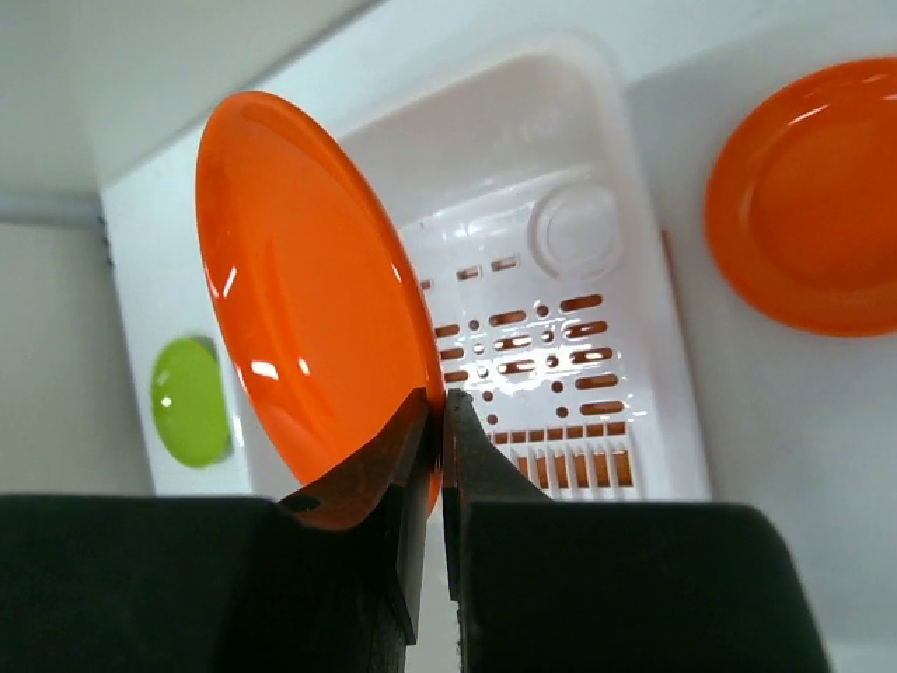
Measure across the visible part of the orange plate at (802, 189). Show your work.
Physical size ≈ 14.4 cm
Edges: (800, 80), (800, 328)
Size in pixels = 328 − 80 = 248 px
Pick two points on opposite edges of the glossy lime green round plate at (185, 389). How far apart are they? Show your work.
Physical size ≈ 14.8 cm
Edges: (176, 341), (199, 467)
Size in pixels = √((199 − 176)² + (467 − 341)²) = 128 px
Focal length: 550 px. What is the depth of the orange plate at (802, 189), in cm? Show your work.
Distance = focal length × physical size / size in pixels = 550 × 14.4 / 248 = 31.9 cm
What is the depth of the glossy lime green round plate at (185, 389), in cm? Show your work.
Distance = focal length × physical size / size in pixels = 550 × 14.8 / 128 = 63.6 cm
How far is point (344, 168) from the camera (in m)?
0.140
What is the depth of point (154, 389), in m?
0.660
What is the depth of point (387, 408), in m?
0.184
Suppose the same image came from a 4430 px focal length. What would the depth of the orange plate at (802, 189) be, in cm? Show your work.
Distance = focal length × physical size / size in pixels = 4430 × 14.4 / 248 = 257.2 cm
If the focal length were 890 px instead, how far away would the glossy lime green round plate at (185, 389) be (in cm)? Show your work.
Distance = focal length × physical size / size in pixels = 890 × 14.8 / 128 = 102.9 cm
